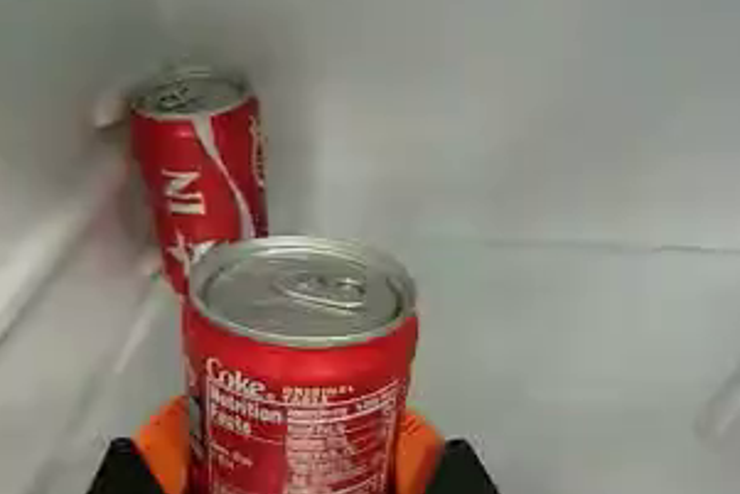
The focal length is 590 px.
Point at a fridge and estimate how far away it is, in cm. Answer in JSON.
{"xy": [630, 15], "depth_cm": 28.0}
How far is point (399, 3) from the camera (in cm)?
29.5
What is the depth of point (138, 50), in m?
0.279
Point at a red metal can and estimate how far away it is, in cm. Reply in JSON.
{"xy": [298, 323], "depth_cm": 13.2}
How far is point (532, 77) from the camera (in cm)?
30.5
